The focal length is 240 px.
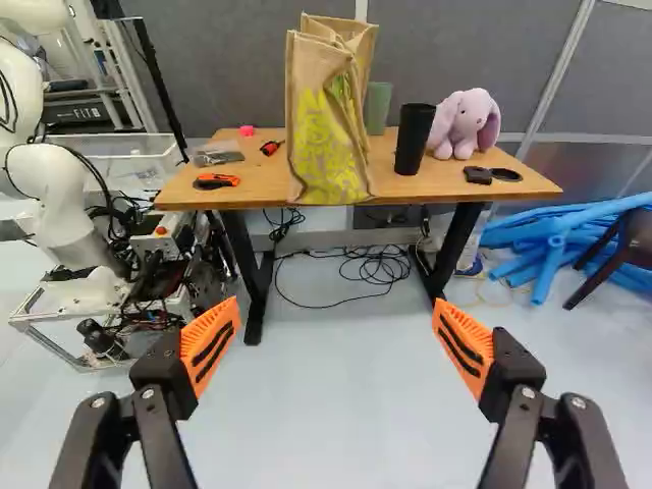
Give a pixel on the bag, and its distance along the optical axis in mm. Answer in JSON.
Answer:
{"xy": [328, 138], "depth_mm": 480}

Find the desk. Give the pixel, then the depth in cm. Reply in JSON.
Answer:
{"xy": [241, 172], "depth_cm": 68.6}

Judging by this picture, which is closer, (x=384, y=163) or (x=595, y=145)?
(x=384, y=163)

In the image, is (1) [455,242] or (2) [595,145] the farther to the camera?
(2) [595,145]

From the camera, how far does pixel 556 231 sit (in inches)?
45.13

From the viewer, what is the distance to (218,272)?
1.12m

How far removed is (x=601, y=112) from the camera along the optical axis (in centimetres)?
116.9

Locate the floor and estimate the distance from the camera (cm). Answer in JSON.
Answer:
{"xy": [336, 418], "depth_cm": 82.9}

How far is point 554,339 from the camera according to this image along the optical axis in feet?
3.42

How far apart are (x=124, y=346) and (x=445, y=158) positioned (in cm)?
134.8

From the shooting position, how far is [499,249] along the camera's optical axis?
4.844ft

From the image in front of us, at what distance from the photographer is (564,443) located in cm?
9.7

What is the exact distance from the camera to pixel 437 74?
1021 mm

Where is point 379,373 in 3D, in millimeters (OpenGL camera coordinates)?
(173, -460, -939)

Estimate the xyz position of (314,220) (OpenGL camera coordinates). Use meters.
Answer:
(-0.116, 0.191, -1.405)

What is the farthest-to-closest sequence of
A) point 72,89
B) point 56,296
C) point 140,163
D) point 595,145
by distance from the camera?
point 72,89 → point 595,145 → point 140,163 → point 56,296

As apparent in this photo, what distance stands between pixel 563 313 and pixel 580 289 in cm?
13.3

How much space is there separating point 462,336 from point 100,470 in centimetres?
17.0

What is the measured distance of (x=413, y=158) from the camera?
0.65 m

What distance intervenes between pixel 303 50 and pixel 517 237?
1.39 m
